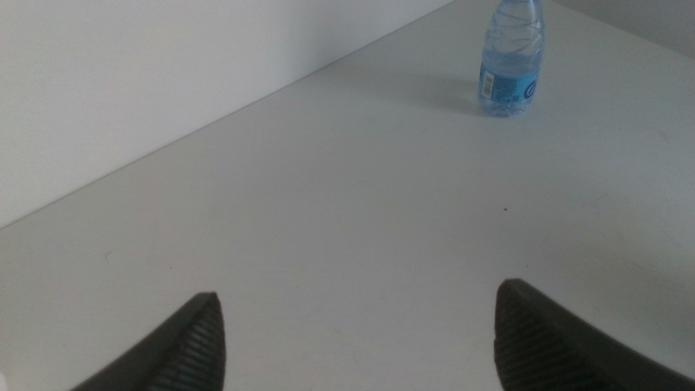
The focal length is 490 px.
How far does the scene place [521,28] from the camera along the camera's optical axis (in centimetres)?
50.9

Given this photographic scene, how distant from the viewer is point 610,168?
51.4 centimetres

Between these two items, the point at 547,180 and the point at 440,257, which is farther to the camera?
the point at 547,180

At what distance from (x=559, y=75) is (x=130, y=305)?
558mm

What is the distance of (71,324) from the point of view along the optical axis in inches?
18.10

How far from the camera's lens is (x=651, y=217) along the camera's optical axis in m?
0.469

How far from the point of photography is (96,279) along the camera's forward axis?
0.492 m

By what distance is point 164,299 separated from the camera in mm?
467

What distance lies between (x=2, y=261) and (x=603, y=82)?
2.345 feet

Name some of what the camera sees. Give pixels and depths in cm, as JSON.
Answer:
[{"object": "bottle", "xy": [510, 60], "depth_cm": 52.8}]

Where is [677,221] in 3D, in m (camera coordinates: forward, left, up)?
(0.463, -0.304, -0.022)

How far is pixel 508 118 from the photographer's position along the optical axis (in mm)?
579

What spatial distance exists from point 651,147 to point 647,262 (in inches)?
6.06

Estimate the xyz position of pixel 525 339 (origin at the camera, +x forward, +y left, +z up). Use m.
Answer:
(0.100, -0.035, -0.029)

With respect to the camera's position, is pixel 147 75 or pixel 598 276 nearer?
pixel 598 276

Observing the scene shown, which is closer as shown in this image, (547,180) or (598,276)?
(598,276)

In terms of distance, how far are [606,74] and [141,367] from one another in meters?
0.662

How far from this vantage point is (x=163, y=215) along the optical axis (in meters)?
0.541
